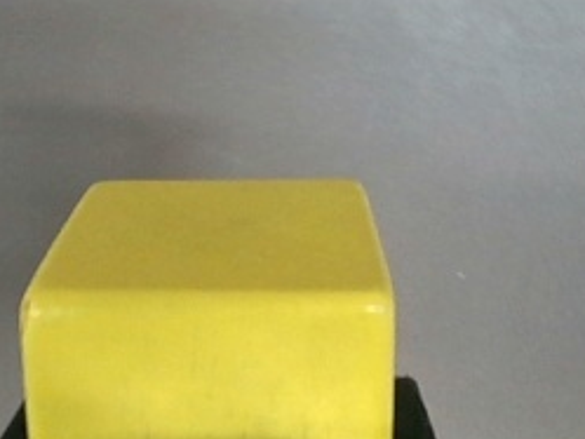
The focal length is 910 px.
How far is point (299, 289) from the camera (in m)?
0.123
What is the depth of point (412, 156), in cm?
27.7
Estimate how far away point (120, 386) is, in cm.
12.2
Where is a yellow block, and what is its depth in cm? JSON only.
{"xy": [207, 322], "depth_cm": 12.1}
